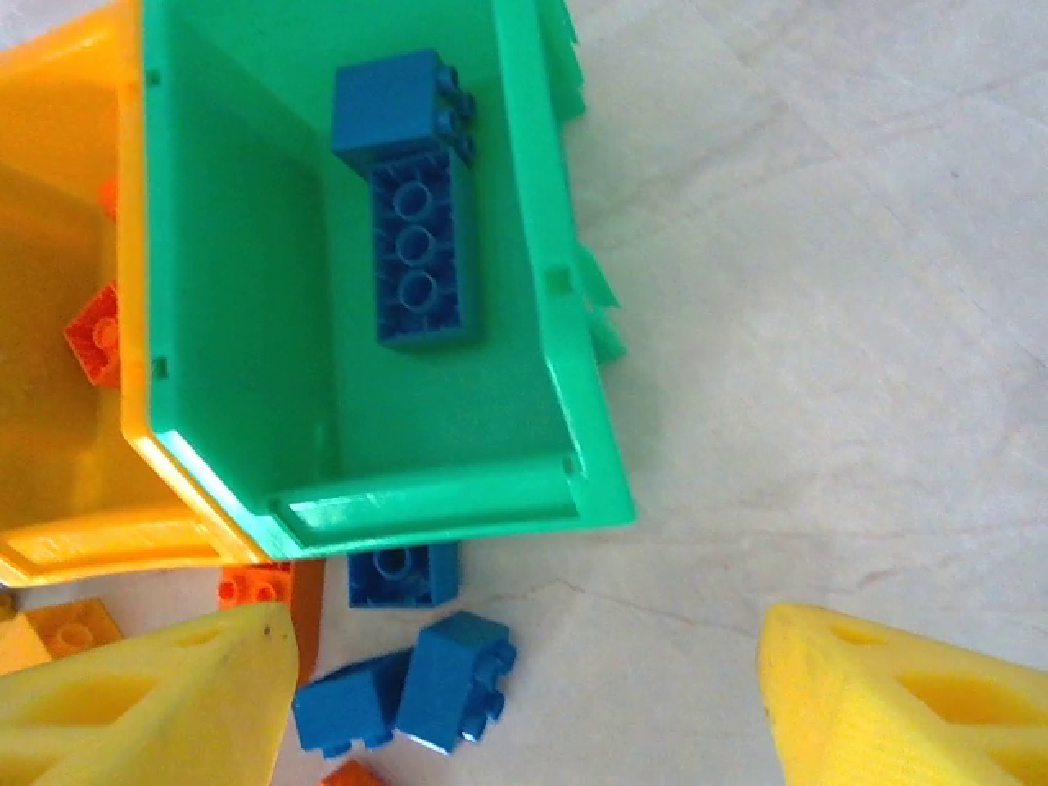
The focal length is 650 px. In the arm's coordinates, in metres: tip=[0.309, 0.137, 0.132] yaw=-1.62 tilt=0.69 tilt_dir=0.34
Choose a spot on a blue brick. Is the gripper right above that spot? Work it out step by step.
Blue brick: pixel (460, 659)
Going straight down, the gripper lands at: (638, 563)
Offset right in the picture ~ -0.049 m
Offset up in the picture ~ -0.025 m
Picture right, in the arm's axes = (cos(yaw), sin(yaw)) = (cos(-1.62), sin(-1.62)) = (-0.049, -0.999)
Picture up, in the arm's axes = (-sin(yaw), cos(yaw)) = (0.999, -0.049)
Move = offset right * picture right + offset up * picture up = -0.049 * (-0.049, -0.999) + (-0.025) * (0.999, -0.049) = (-0.023, 0.050) m
Target = tip + move = (0.309, 0.137) + (-0.023, 0.050) = (0.286, 0.187) m
Distance to move = sqrt((-0.023)**2 + 0.050**2) = 0.055 m
Lined up (within 0.02 m)? 0.055 >= 0.02, so no
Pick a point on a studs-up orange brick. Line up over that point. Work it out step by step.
Studs-up orange brick: pixel (289, 582)
Going straight down, the gripper lands at: (638, 563)
Offset right in the picture ~ -0.120 m
Offset up in the picture ~ -0.007 m
Picture right, in the arm's axes = (cos(yaw), sin(yaw)) = (cos(-1.62), sin(-1.62)) = (-0.049, -0.999)
Picture up, in the arm's axes = (-sin(yaw), cos(yaw)) = (0.999, -0.049)
Move = offset right * picture right + offset up * picture up = -0.120 * (-0.049, -0.999) + (-0.007) * (0.999, -0.049) = (-0.001, 0.120) m
Target = tip + move = (0.309, 0.137) + (-0.001, 0.120) = (0.308, 0.257) m
Distance to move = sqrt((-0.001)**2 + 0.120**2) = 0.120 m
Already lined up (within 0.02 m)? 0.120 >= 0.02, so no
